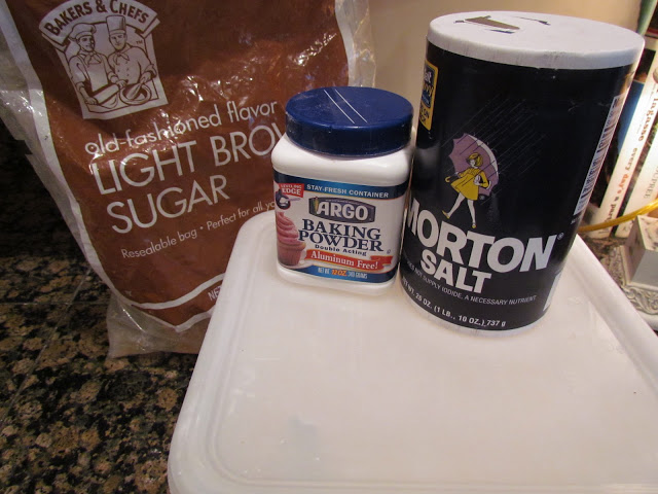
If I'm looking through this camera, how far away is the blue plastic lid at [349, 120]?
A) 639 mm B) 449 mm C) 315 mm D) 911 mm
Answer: C
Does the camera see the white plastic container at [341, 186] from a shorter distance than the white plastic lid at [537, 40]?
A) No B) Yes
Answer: A
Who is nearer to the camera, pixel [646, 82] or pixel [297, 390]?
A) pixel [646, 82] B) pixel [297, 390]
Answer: B
